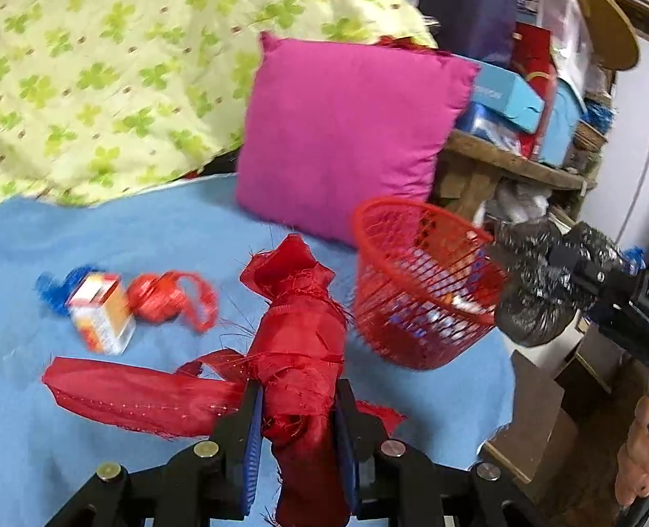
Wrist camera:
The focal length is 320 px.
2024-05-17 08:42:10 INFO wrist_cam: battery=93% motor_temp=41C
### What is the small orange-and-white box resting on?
It is resting on a light blue cloth.

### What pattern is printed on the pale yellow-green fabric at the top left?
It has a pattern of green clover-like leaves.

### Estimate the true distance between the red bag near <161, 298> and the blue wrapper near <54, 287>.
About 0.161 m.

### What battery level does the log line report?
The log line reports a battery level of 93%.

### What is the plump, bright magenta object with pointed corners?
It is a cushion.

